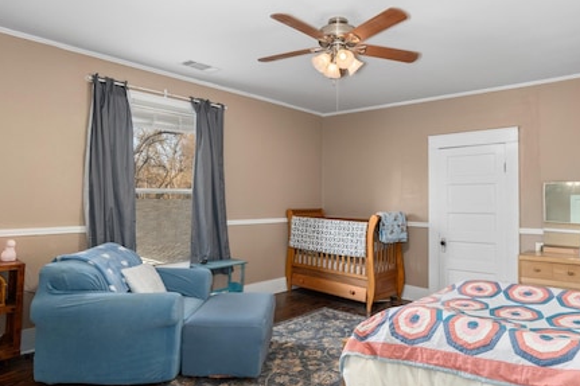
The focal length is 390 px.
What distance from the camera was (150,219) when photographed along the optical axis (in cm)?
413

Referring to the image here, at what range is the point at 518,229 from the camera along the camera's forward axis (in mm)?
4096

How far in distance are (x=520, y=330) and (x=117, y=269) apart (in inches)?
105

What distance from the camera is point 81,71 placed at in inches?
143

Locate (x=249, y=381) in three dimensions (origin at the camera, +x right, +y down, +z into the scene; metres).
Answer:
(-0.27, 1.30, 2.68)

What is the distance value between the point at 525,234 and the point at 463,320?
110 inches

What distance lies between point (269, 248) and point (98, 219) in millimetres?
2160

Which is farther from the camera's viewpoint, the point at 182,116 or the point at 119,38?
the point at 182,116

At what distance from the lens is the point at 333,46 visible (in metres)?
2.61

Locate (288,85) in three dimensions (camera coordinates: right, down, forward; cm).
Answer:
(0, -121, 450)

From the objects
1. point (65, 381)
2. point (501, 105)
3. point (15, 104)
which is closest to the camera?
point (65, 381)

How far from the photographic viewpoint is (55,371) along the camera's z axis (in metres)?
2.62

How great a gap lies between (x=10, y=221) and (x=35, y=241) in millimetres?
242

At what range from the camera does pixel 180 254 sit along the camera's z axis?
4.37 m

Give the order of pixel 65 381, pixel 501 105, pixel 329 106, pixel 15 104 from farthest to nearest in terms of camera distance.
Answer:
pixel 329 106 → pixel 501 105 → pixel 15 104 → pixel 65 381

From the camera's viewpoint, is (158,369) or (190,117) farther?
(190,117)

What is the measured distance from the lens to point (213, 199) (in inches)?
178

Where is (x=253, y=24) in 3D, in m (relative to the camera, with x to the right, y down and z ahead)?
(-0.25, -1.22, 2.94)

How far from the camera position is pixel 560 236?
380cm

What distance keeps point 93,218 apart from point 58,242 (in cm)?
33

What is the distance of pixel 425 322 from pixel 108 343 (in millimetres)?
1999

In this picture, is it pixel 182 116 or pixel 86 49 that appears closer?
pixel 86 49

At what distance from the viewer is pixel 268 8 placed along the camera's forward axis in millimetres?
2684
